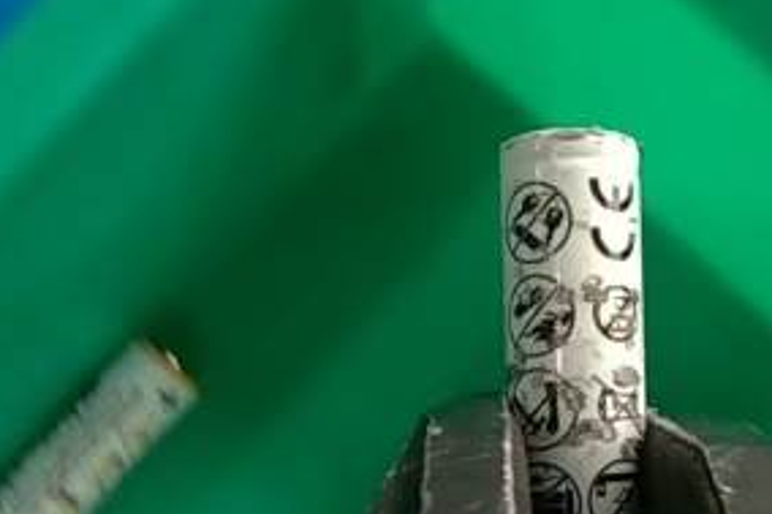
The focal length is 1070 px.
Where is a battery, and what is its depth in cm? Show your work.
Position in the image: (142, 392)
Endpoints: (33, 450), (96, 506)
Apparent span = √((96 − 33)² + (506 − 450)²) = 84 px
True span ≈ 1.3 cm
Depth = focal length × true span ÷ apparent span = 1070 × 1.3 ÷ 84 = 16.6 cm
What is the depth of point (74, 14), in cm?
10.4
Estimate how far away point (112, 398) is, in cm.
16.9
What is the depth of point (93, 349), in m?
0.164
